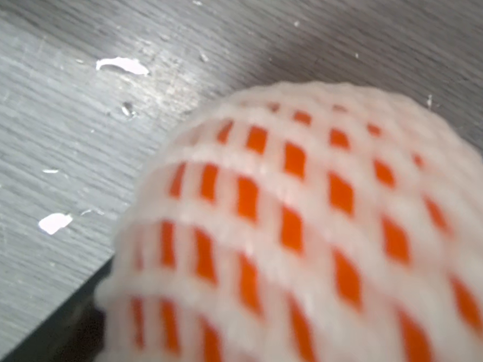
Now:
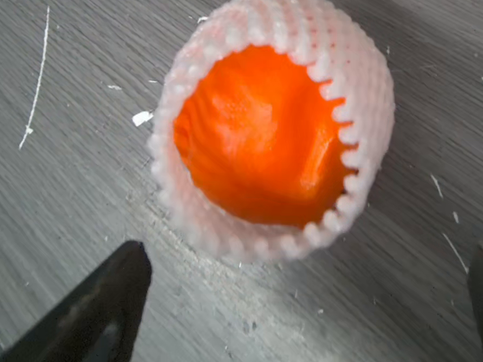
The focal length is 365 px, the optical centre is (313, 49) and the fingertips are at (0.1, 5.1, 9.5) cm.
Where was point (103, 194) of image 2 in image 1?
[37, 316]
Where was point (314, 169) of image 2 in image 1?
out of view
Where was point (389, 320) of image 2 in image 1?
out of view
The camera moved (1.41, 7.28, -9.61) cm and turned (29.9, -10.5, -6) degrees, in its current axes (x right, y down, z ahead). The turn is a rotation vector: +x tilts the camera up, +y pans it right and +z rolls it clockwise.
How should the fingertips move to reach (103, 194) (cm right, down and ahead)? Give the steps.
Same point in image 1: (37, 316)
Lens distortion: small
Without the rotation = (37, 316) rotated by (-29.9, 10.5, 6) degrees = (-81, 666)
Parallax in y = 666 − 194 = 472 px
Pixels from centre = 666 − 49 = 617 px
Depth = (focal length × move down − pixels from centre × move ahead) / parallax = (365 × 7.28 − 617 × (-9.61)) / 472 = (2657.2 − (-5929.37)) / 472 = 8586.57 / 472 = 18.2 cm
Right of the camera ≈ -10.5 cm
Down from the camera ≈ 6.7 cm
From the fingertips = (right, down, depth) − fingertips = (-10.5, 6.7, 18.2) − (0.1, 5.1, 9.5) = (-10.6, 1.6, 8.7) cm
Is that point where the fingertips would close? no
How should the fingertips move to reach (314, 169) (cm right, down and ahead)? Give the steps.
Same point in image 1: out of view, so can't triangulate
Depth by eye ≈ 10.8 cm
Right of the camera ≈ 0.0 cm
Down from the camera ≈ 3.3 cm
From the fingertips = (right, down, depth) − fingertips = (0.0, 3.3, 10.8) − (0.1, 5.1, 9.5) = (-0.1, -1.8, 1.3) cm
Is that point where the fingertips would close? no
